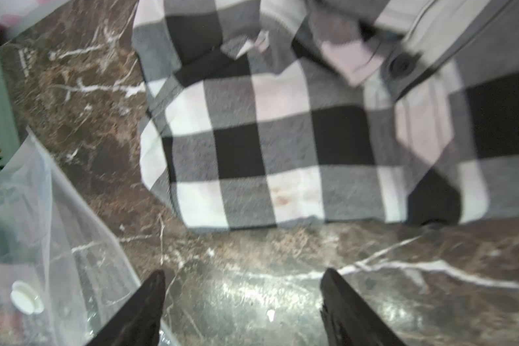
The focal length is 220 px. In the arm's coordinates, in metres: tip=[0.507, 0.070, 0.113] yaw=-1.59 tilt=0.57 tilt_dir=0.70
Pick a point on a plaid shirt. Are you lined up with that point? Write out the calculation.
Plaid shirt: pixel (353, 86)
Going straight down, the gripper lands at: (281, 226)
Offset right in the picture ~ 0.044 m
Offset up in the picture ~ 0.090 m
Picture right, in the arm's axes = (cos(yaw), sin(yaw)) = (cos(-1.59), sin(-1.59)) = (-0.019, -1.000)
Picture up, in the arm's axes = (-sin(yaw), cos(yaw)) = (1.000, -0.019)
Move = offset right * picture right + offset up * picture up = 0.044 * (-0.019, -1.000) + 0.090 * (1.000, -0.019) = (0.089, -0.046) m
New position = tip + move = (0.507, 0.070) + (0.089, -0.046) = (0.596, 0.024) m
Length of the move = sqrt(0.089**2 + (-0.046)**2) = 0.100 m
Lined up (within 0.02 m)? 0.100 >= 0.02, so no
